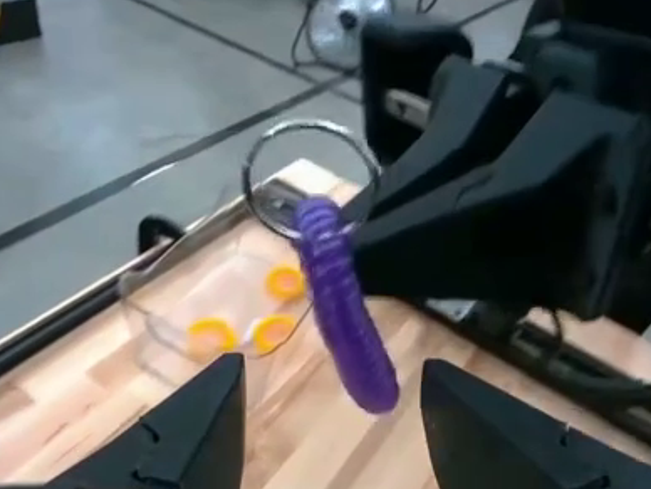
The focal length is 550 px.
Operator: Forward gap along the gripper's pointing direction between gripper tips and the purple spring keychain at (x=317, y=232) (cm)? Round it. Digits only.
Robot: 2
